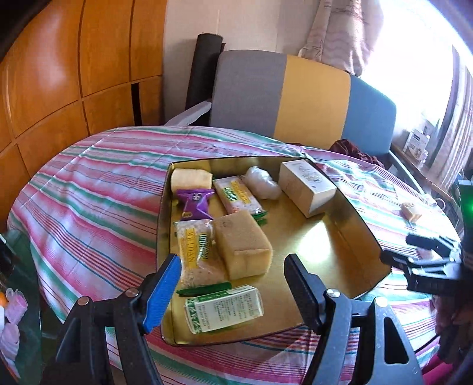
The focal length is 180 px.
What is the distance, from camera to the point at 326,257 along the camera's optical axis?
9.28 inches

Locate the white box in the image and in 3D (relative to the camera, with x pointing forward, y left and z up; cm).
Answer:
(308, 186), at (25.6, -11.3, 3.0)

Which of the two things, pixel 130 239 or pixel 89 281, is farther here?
pixel 130 239

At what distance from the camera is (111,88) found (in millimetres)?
652

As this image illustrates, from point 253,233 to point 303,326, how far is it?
0.410ft

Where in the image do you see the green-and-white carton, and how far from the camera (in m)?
(224, 308), 0.146 m

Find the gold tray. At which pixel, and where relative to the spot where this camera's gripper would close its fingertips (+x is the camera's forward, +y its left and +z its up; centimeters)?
(366, 234), offset (7.7, -19.4, -0.5)

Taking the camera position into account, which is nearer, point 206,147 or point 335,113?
point 206,147

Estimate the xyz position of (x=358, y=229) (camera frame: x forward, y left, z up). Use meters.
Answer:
(0.226, -0.190, -0.034)

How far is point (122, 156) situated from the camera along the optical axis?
16.12 inches

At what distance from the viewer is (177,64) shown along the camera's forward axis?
98.2cm

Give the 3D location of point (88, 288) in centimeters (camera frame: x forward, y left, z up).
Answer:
(16.6, 19.1, -10.8)

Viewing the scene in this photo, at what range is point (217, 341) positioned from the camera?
15.3 cm

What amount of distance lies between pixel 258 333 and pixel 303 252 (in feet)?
0.425

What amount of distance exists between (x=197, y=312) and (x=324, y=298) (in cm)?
11.5

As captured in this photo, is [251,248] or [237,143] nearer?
[251,248]

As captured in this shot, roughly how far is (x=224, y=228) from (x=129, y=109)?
1089 mm

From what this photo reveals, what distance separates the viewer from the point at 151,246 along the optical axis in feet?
0.758

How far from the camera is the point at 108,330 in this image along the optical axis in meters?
0.136

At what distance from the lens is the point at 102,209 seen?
0.270 metres
